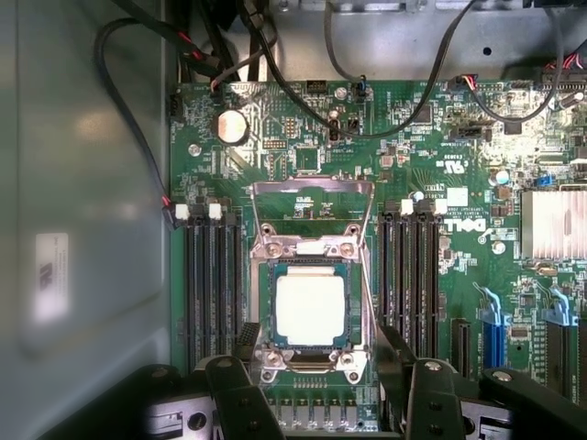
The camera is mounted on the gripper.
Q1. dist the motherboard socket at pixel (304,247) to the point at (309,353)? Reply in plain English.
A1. The segment joining the motherboard socket at pixel (304,247) and the point at (309,353) has a length of 6.8 cm.

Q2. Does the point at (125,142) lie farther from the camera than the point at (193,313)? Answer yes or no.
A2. no

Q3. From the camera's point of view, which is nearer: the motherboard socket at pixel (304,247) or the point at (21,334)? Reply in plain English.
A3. Looking at the motherboard socket at pixel (304,247) and the point at (21,334), the camera sits closer to the point at (21,334).

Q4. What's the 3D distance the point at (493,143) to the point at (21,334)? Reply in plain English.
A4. The point at (493,143) and the point at (21,334) are 26.1 cm apart.

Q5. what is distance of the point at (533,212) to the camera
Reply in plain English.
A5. In this image, the depth of the point at (533,212) is roughly 22.1 cm.

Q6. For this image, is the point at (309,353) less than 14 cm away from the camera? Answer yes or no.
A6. no

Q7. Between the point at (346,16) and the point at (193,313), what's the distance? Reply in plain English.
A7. The Euclidean distance from the point at (346,16) to the point at (193,313) measures 22.6 cm.

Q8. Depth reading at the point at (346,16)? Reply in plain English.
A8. The image puts the point at (346,16) at a depth of 24.7 cm.

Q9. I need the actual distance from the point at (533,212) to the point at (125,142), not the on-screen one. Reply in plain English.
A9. The straight-line distance between the point at (533,212) and the point at (125,142) is 23.9 cm.

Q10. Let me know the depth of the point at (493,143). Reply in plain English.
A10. The point at (493,143) sits 23.1 cm from the camera.

